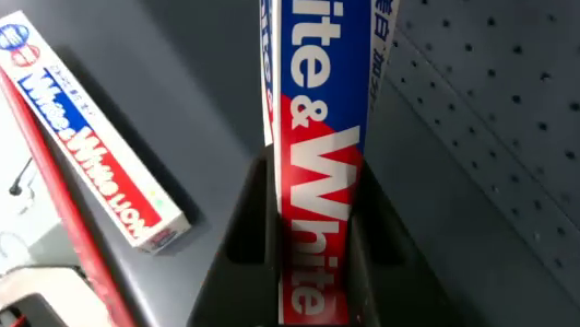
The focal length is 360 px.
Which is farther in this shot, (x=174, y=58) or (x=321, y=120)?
(x=174, y=58)

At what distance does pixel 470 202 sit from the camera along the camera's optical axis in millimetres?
318

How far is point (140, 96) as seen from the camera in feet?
1.026

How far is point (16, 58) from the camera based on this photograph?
253 millimetres

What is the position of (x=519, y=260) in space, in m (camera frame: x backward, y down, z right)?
(-0.304, 0.082, 0.193)

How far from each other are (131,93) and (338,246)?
28.4 cm

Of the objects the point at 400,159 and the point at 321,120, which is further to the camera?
the point at 400,159

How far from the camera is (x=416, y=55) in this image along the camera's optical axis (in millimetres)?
313

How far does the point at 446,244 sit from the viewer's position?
300mm

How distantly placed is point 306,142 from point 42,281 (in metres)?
1.101

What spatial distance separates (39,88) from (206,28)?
0.537 feet

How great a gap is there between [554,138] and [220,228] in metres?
0.253

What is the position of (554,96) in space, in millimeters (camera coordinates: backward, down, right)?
(-243, -44, 176)

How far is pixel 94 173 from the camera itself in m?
0.231

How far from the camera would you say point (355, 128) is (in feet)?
0.268

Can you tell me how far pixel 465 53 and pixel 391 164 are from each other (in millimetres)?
106

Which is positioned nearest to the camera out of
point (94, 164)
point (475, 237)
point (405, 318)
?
point (405, 318)

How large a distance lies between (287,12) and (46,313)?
3.495 feet

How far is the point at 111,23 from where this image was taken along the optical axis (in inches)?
13.37

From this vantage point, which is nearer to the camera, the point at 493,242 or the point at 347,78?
the point at 347,78

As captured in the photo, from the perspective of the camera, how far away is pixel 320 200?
8.5 cm

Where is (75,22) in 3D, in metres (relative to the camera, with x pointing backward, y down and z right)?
(-0.334, -0.136, -0.207)

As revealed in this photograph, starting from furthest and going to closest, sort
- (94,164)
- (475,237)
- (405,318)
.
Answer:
(475,237) → (94,164) → (405,318)
